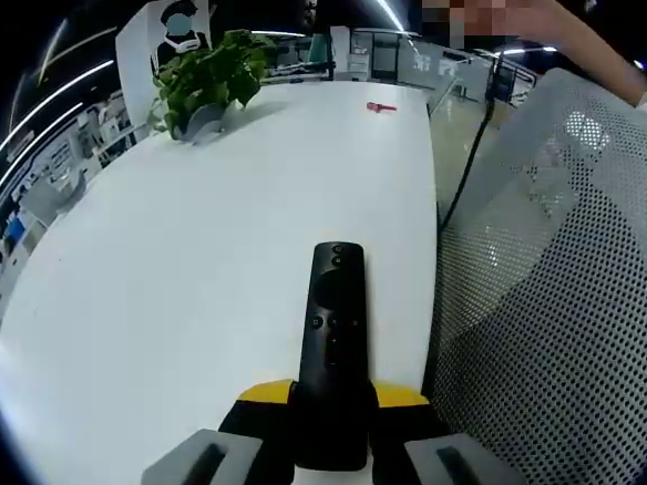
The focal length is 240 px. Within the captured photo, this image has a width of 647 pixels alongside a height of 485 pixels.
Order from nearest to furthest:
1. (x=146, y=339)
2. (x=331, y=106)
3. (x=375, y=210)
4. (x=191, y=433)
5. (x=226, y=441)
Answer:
(x=226, y=441), (x=191, y=433), (x=146, y=339), (x=375, y=210), (x=331, y=106)

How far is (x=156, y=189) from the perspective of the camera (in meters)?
0.32

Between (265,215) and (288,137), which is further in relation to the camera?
(288,137)

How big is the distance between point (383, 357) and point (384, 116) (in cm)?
54.6

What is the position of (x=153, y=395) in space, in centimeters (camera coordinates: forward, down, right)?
(10.7, 10.5, -12.6)

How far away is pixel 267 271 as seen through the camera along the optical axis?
0.601ft

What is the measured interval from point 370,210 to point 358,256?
9.6 cm

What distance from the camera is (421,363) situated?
121 mm

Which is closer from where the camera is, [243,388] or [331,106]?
[243,388]

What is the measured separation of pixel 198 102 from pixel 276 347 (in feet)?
1.94

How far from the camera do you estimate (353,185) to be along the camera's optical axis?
0.27 meters

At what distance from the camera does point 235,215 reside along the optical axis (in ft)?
0.79

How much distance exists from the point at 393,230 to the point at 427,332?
101 mm

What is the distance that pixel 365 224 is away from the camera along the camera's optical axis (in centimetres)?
21.6

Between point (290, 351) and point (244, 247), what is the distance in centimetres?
10.7

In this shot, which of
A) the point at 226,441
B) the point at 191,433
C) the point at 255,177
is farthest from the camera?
the point at 255,177

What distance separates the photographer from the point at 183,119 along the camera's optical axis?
0.47m

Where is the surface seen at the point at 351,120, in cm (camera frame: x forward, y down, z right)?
(47.5, -27.8, 6.0)

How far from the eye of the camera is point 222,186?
0.955 feet

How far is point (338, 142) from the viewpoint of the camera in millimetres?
370

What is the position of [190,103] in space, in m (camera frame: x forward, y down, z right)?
(0.443, -0.359, -0.338)

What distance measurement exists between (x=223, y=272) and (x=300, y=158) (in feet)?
0.69
